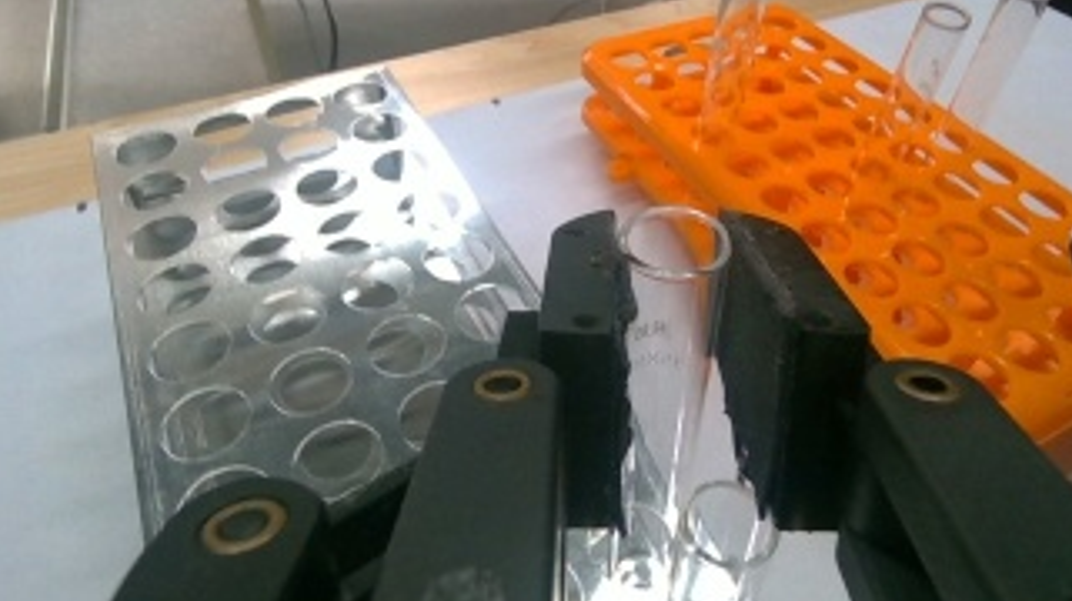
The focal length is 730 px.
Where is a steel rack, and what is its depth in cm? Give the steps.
Location: (245, 315)
Endpoints: (118, 326), (517, 259)
Size in the image = √((517 - 118)² + (326 - 259)²) = 405 px
Physical size ≈ 10.2 cm
Distance from the camera = focal length · physical size / size in the image = 730 · 10.2 / 405 = 18.4 cm
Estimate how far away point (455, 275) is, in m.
0.196
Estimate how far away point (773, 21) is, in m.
0.373
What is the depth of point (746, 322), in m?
0.092
